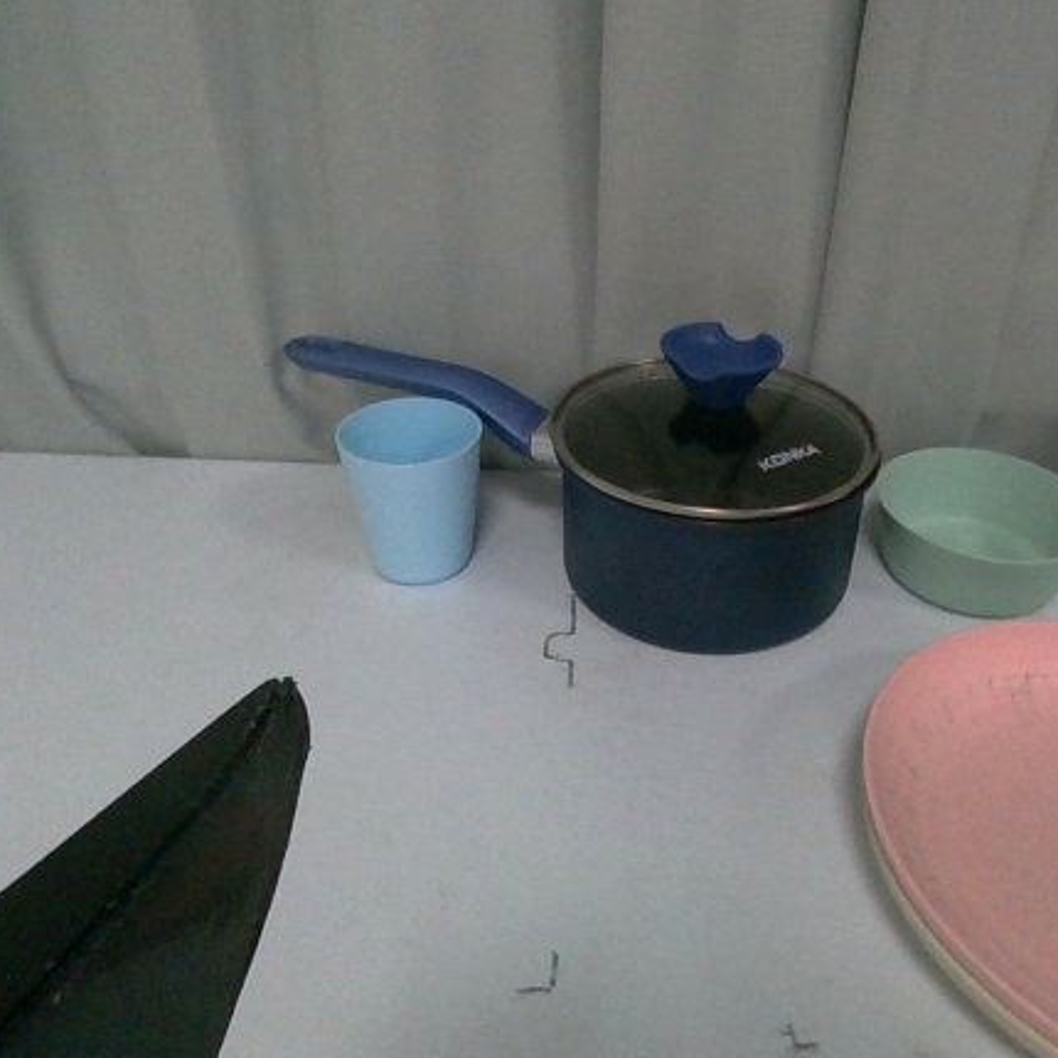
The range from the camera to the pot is 500 millimetres.
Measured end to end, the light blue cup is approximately 102 millimetres.
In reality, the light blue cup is 64 millimetres wide.
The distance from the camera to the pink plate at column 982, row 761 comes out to 427 millimetres.
